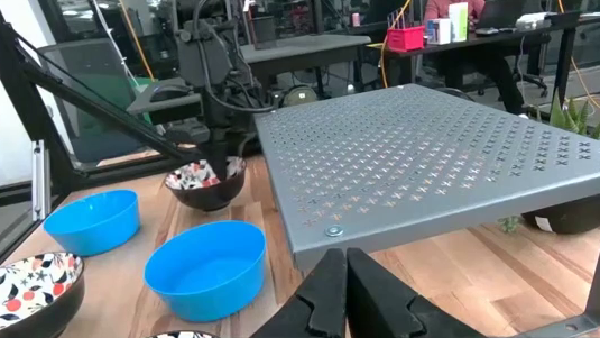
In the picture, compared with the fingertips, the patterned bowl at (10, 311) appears lower.
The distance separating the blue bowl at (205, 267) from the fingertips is 33.1 centimetres.
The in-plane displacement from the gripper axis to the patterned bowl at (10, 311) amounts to 31.6 centimetres to the left and 17.7 centimetres down.
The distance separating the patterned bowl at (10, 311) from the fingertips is 41.8 centimetres.
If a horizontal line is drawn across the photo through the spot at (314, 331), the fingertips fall above it.
